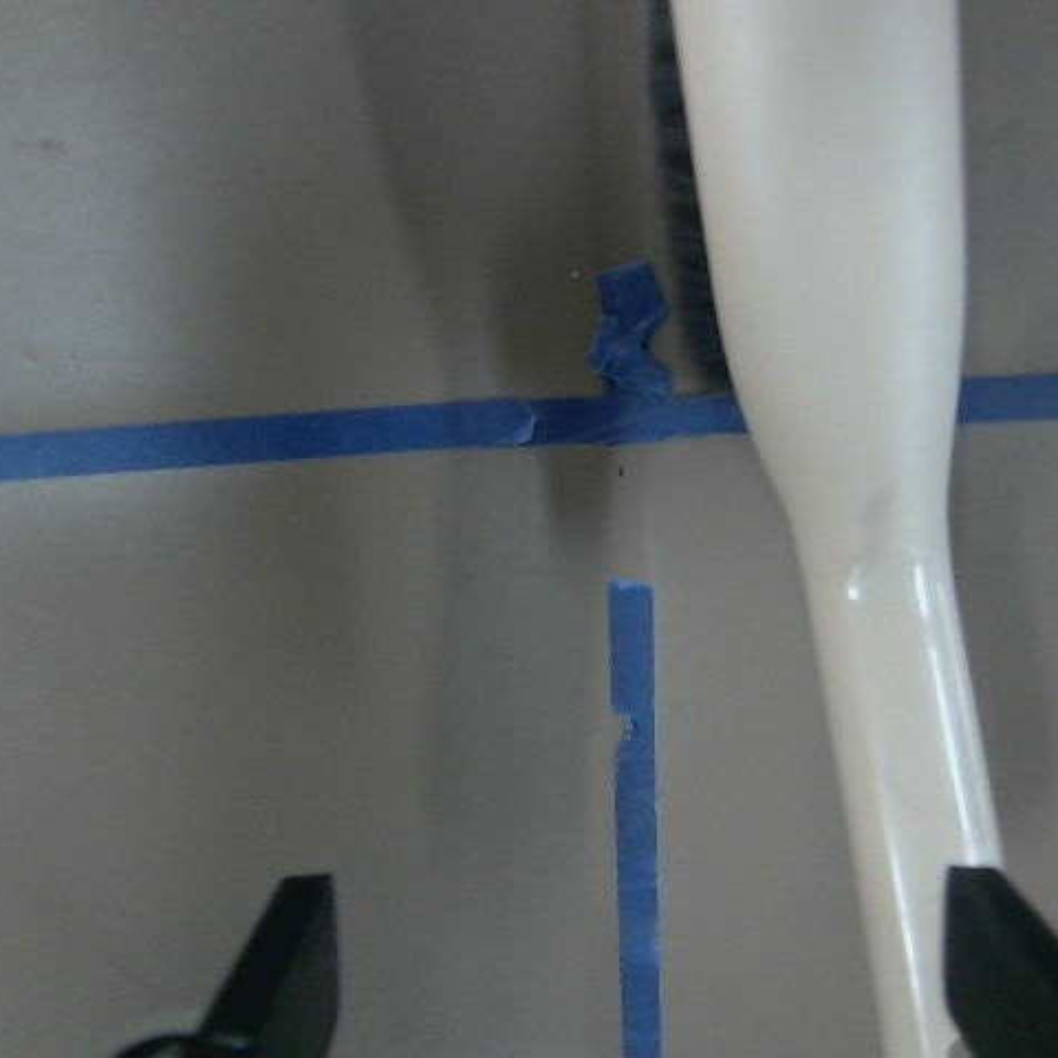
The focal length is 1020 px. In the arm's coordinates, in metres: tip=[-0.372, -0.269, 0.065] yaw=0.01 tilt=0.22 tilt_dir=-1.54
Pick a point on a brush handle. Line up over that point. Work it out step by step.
Brush handle: at (821, 100)
Where the gripper would land: (608, 674)
Offset right in the image ≈ 0.026 m
Offset up in the image ≈ 0.117 m
Image right, in the arm's axes = (cos(yaw), sin(yaw)) = (cos(0.01), sin(0.01)) = (1.000, 0.010)
Image up, in the arm's axes = (-sin(yaw), cos(yaw)) = (-0.010, 1.000)
Move = offset right * image right + offset up * image up = 0.026 * (1.000, 0.010) + 0.117 * (-0.010, 1.000) = (0.025, 0.117) m
Goal = tip + move = (-0.372, -0.269) + (0.025, 0.117) = (-0.347, -0.152) m
Distance to move = sqrt(0.025^2 + 0.117^2) = 0.120 m
Already lined up (within 0.02 m)? 0.120 >= 0.02, so no
